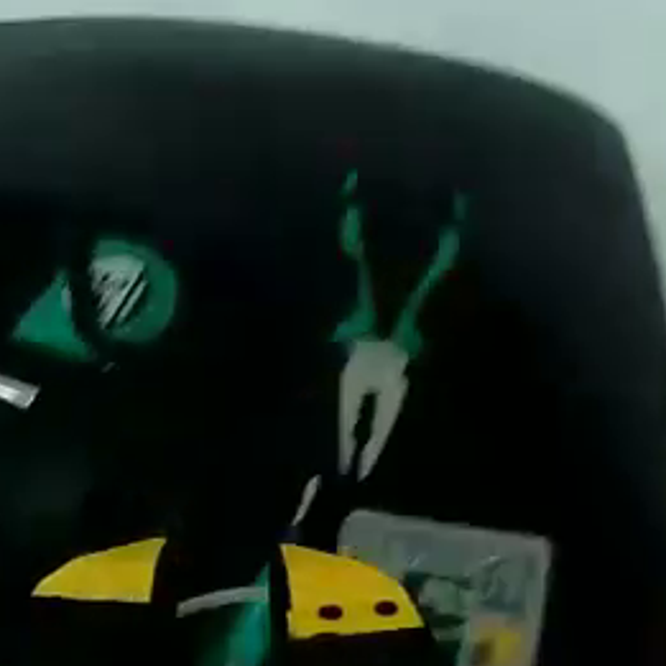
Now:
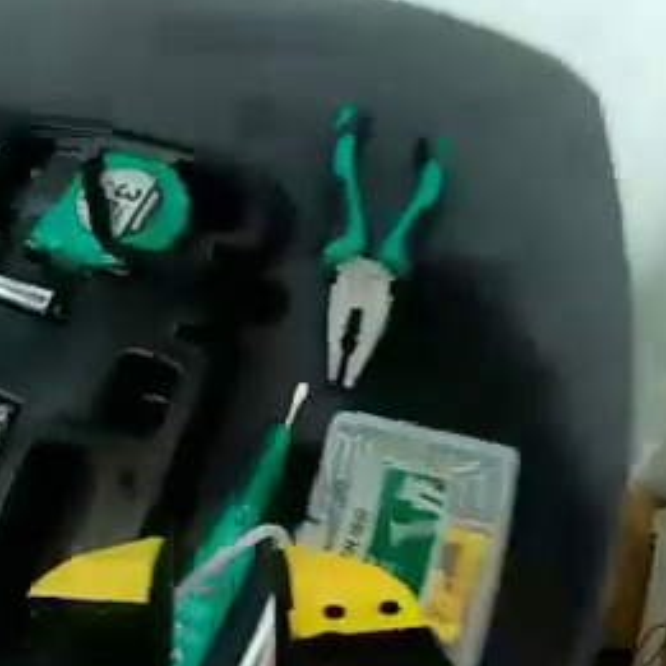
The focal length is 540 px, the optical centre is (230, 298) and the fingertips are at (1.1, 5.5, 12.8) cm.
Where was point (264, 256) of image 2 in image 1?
[263, 345]
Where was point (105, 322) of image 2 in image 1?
[92, 421]
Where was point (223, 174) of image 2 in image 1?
[217, 256]
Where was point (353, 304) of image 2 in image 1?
[365, 390]
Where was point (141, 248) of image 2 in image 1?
[128, 342]
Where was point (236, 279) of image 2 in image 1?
[232, 372]
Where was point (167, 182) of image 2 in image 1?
[156, 268]
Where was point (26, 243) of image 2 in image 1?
[13, 335]
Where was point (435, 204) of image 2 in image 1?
[453, 271]
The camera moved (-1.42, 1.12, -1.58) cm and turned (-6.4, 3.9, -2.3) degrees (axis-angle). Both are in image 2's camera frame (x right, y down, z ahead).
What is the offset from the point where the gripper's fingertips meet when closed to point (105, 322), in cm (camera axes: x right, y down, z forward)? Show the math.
In image 1: (92, 421)
Lens distortion: small
With the camera's turn undone = (92, 421) rotated by (6.4, -3.9, 2.3) degrees = (51, 354)
Shift in x = 51 - 105 = -54 px
Pixels from centre = 51 - 230 = -179 px
Depth = (focal length · move right - pixels from centre · move ahead) / shift = (540 · (-1.42) - (-179) · (-1.58)) / (-54) = (-766.8 - 282.82) / (-54) = -1049.62 / (-54) = 19.4 cm
Right of the camera = (x - centre x) · depth / focal length = (105 - 230) · 19.4 / 540 = -4.5 cm
Down from the camera = (y - centre y) · depth / focal length = (322 - 298) · 19.4 / 540 = 0.9 cm
From the fingertips = (right, down, depth) - fingertips = (-4.5, 0.9, 19.4) - (1.1, 5.5, 12.8) = (-5.6, -4.6, 6.6) cm
If I closed now, would that point be between the fingertips? no
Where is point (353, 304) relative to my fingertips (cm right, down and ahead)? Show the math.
In image 1: (365, 390)
Lens distortion: small
With the camera's turn undone = (365, 390) rotated by (6.4, -3.9, 2.3) degrees = (323, 332)
Shift in x = 323 - 353 = -30 px
Pixels from centre = 323 - 230 = 93 px
Depth = (focal length · move right - pixels from centre · move ahead) / shift = (540 · (-1.42) - 93 · (-1.58)) / (-30) = (-766.8 - (-146.94)) / (-30) = -619.86 / (-30) = 20.7 cm
Right of the camera = (x - centre x) · depth / focal length = (353 - 230) · 20.7 / 540 = 4.7 cm
Down from the camera = (y - centre y) · depth / focal length = (304 - 298) · 20.7 / 540 = 0.2 cm
From the fingertips = (right, down, depth) - fingertips = (4.7, 0.2, 20.7) - (1.1, 5.5, 12.8) = (3.6, -5.3, 7.9) cm
If I closed now, would that point be between the fingertips? no
